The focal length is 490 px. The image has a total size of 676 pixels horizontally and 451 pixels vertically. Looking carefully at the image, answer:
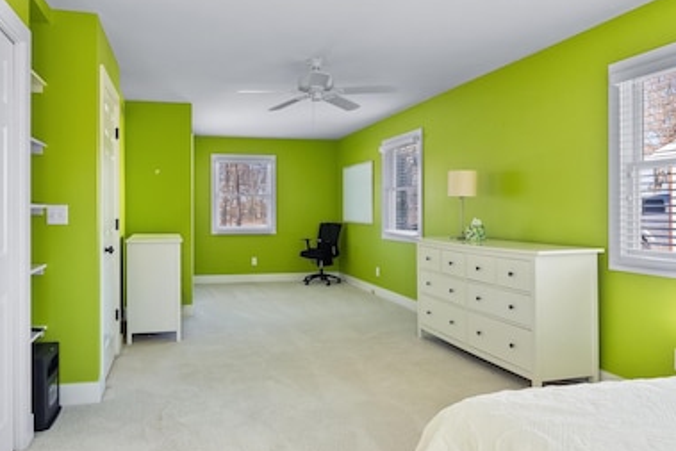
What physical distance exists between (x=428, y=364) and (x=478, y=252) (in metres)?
0.96

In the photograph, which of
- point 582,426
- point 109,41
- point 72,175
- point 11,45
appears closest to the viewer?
point 582,426

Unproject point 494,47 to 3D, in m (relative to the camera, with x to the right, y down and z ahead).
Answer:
(1.17, -1.37, 3.88)

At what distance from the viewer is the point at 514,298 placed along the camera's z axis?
141 inches

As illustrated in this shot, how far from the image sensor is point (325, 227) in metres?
7.97

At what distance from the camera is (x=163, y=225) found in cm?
514

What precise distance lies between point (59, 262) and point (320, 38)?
2341 mm

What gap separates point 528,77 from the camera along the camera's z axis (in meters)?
4.16

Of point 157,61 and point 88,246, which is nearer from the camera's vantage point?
point 88,246

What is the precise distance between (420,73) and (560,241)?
1895 mm

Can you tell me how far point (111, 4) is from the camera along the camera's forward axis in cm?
272

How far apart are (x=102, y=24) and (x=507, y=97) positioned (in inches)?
130

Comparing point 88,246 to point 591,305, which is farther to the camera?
point 591,305

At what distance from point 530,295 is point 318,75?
2.24 meters

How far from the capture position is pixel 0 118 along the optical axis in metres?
1.99

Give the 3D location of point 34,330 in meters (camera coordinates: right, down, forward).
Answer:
(-1.79, 0.62, 2.67)

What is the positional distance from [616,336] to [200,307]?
424 centimetres

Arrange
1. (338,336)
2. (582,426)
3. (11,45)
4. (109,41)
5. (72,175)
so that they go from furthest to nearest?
(338,336), (109,41), (72,175), (11,45), (582,426)

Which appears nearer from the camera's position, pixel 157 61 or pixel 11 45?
pixel 11 45

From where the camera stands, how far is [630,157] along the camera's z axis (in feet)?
10.9

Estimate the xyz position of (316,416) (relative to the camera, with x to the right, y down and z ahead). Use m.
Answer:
(-0.15, 1.12, 2.89)

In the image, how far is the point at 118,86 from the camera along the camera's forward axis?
13.2ft

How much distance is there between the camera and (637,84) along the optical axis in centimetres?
328
